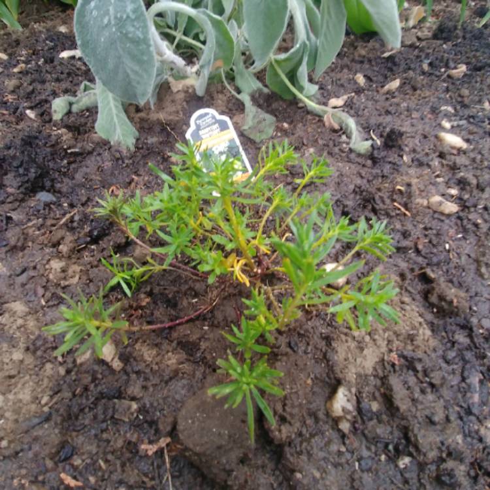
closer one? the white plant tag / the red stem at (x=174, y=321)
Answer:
the red stem
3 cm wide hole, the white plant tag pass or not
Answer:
no
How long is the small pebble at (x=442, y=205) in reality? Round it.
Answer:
around 3 cm
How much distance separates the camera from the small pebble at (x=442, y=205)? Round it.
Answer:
around 64 cm
